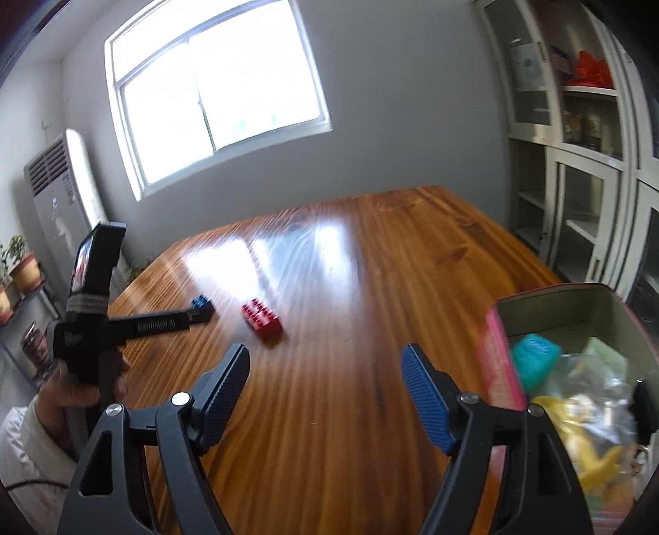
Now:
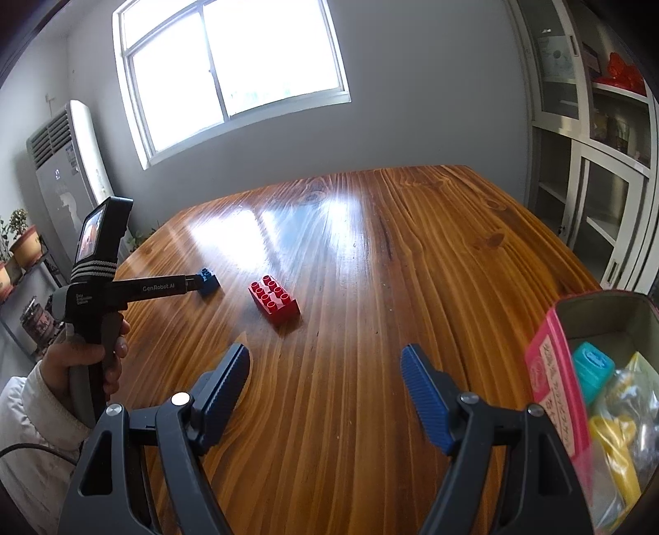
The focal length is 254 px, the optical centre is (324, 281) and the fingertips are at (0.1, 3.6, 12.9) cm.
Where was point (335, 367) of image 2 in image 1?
[312, 374]
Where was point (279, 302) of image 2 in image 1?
[265, 320]
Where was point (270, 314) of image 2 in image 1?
[258, 330]
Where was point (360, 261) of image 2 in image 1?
[336, 282]
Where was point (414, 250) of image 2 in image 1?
[383, 270]
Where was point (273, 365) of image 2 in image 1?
[260, 374]
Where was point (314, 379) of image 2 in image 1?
[294, 383]
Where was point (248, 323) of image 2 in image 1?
[239, 340]
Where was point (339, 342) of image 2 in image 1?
[316, 352]
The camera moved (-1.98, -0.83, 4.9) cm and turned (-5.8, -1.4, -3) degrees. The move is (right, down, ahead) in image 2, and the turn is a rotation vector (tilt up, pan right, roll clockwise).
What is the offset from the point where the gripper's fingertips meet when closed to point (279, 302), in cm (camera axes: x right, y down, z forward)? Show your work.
Match in image 1: (265, 320)
Lens distortion: too large to triangulate
Estimated depth ≈ 26.0 cm
Right of the camera = (x - centre x) · depth / focal length = (279 - 324) · 26.0 / 254 = -4.6 cm
Down from the camera = (y - centre y) · depth / focal length = (302 - 281) · 26.0 / 254 = 2.1 cm
From the fingertips = (right, down, depth) - fingertips = (-4.6, 2.1, 26.0) - (0.1, 3.6, 12.9) = (-4.7, -1.5, 13.1) cm
Would closing now pinch that exact spot? no
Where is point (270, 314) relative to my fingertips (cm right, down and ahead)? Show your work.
Match in image 1: (258, 330)
Lens distortion: too large to triangulate
Estimated depth ≈ 25.1 cm
Right of the camera ≈ -5.5 cm
Down from the camera ≈ 3.3 cm
From the fingertips = (right, down, depth) - fingertips = (-5.5, 3.3, 25.1) - (0.1, 3.6, 12.9) = (-5.6, -0.3, 12.2) cm
Would closing now pinch that exact spot? no
